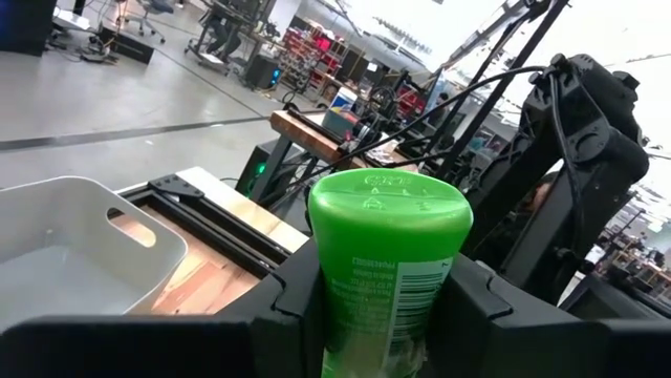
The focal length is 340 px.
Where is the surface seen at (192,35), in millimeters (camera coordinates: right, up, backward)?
(-2124, 2294, -4932)

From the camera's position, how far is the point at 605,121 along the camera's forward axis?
10.95 inches

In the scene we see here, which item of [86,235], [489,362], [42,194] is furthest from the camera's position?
[86,235]

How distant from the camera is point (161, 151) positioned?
2.40 meters

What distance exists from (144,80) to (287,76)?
1.75m

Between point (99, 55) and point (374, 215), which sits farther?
point (99, 55)

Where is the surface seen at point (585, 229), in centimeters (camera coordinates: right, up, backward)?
(20.2, -3.0, -27.5)

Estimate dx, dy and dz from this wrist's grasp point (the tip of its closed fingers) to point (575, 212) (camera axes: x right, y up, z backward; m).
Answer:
(0.182, 0.003, -0.163)

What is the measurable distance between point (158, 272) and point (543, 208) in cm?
36.6

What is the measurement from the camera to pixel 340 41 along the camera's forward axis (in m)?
4.33

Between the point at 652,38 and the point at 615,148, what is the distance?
3.72 meters

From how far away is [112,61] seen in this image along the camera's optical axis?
3.40 meters

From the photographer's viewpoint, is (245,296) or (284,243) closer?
(245,296)

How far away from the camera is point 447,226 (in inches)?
2.86

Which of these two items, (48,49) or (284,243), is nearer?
(284,243)

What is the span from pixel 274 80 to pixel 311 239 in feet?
15.73

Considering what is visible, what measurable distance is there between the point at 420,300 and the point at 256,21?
495.6cm

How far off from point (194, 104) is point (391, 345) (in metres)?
3.91

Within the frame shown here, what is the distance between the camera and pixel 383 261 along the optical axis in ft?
0.24

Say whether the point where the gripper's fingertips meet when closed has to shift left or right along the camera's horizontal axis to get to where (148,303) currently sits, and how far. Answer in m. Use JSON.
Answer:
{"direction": "left", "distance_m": 0.171}

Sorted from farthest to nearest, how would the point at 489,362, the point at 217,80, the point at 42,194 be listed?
the point at 217,80
the point at 42,194
the point at 489,362

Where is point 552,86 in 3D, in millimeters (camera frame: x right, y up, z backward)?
(207, 102, -327)

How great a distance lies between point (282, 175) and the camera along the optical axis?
6.094ft

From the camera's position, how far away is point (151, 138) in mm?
2480

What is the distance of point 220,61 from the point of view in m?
4.65

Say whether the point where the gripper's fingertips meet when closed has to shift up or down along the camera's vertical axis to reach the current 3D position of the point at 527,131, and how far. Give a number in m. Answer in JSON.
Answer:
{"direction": "up", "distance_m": 0.083}

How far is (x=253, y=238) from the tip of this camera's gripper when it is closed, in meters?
0.41
